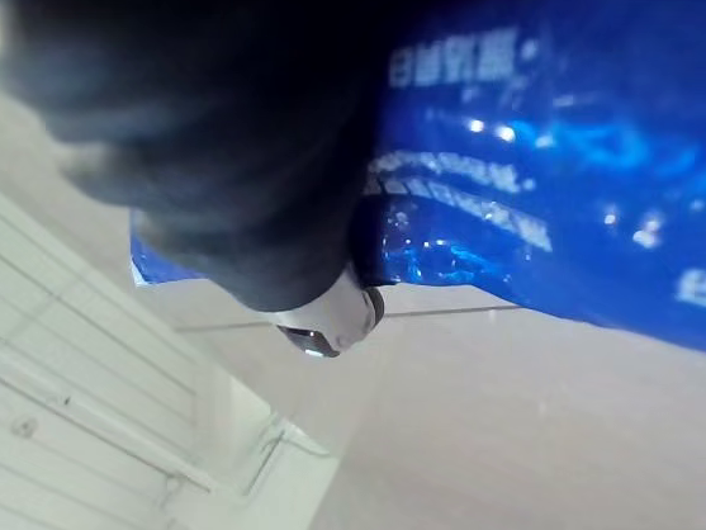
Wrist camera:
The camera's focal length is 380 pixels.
What's the range from the camera to the spot at pixel (596,217)?
0.05 m
What is the depth value of the spot at pixel (391,131)?
0.07 m
Checking: how far is the spot at pixel (393,227) from my camera right now?
0.08 m
Give me the depth of the spot at pixel (605,80).
0.05 m
